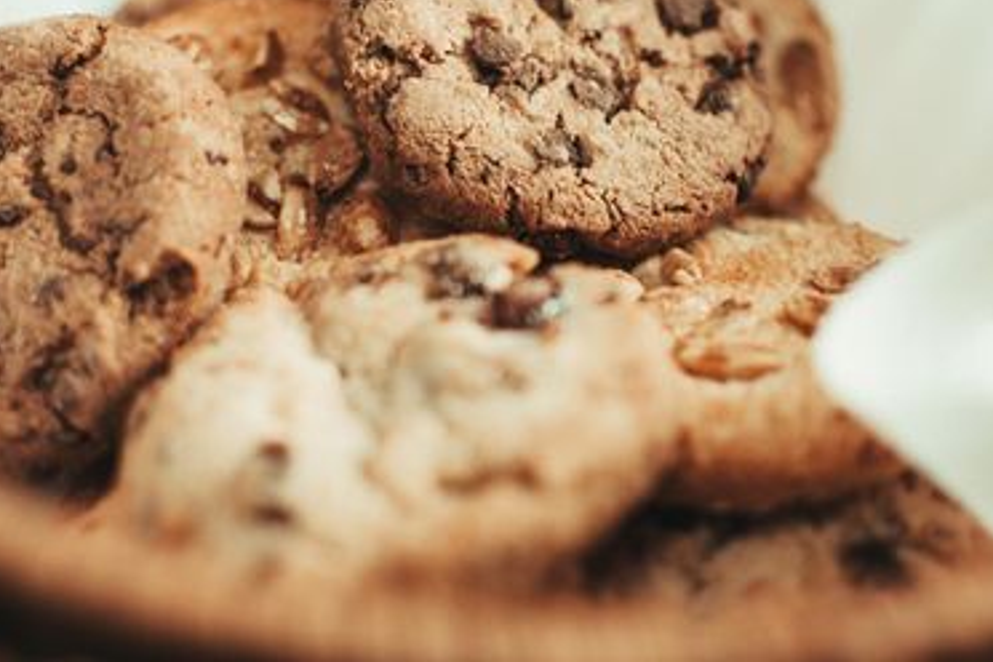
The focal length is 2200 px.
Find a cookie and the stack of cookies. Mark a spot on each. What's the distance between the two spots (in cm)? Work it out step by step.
Cookie: pixel (407, 423), depth ≈ 29.6 cm
Stack of cookies: pixel (404, 262), depth ≈ 32.4 cm
Gap across the image ≈ 2.1 cm
Depth gap = 32.4 - 29.6 = 2.8 cm
Straight-line distance = √(gap across the image² + depth gap²) = √(2.1² + 2.8²) = 3.5 cm
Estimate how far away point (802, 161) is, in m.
0.394
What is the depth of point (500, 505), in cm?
28.1
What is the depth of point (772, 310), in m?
0.337
